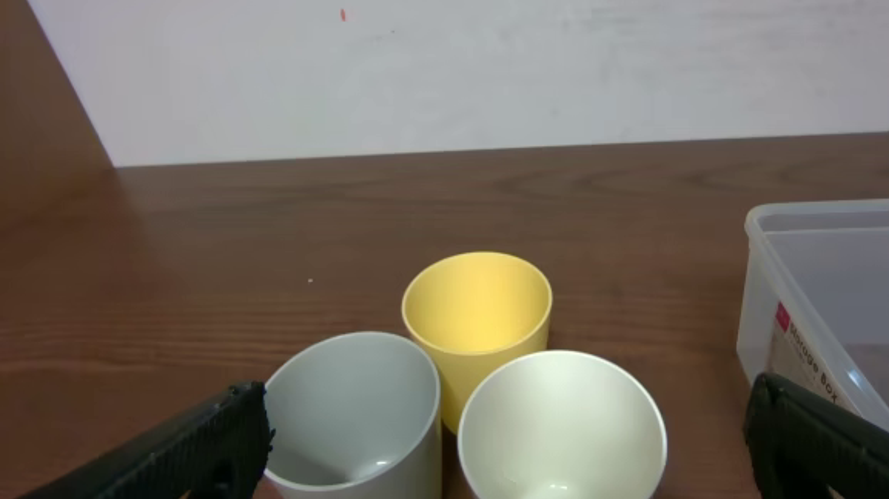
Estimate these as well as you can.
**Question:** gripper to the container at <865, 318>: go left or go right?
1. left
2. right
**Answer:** 2. right

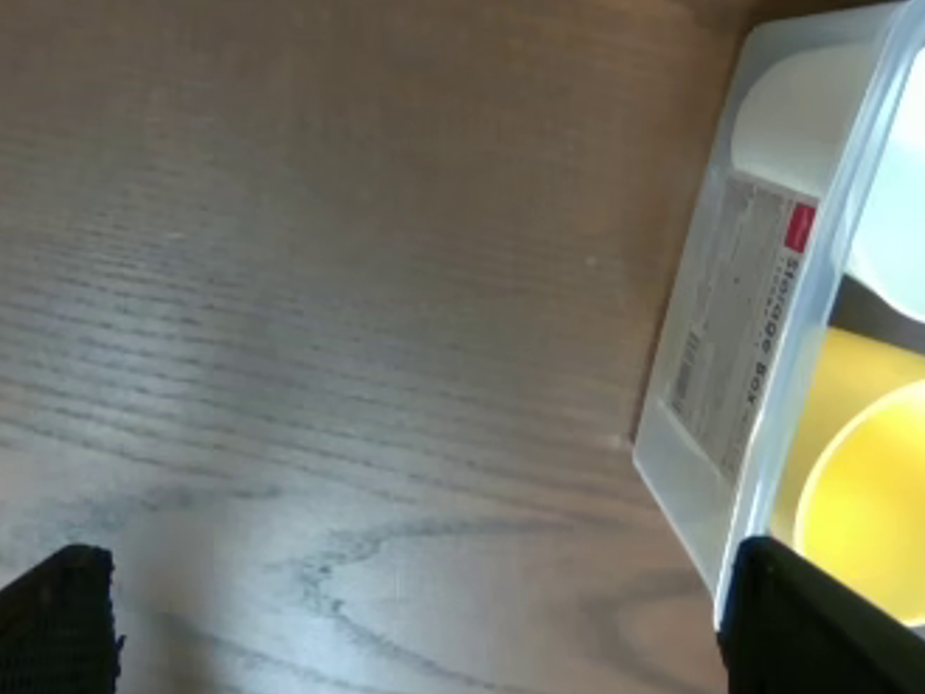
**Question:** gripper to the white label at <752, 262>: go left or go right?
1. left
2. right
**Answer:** 2. right

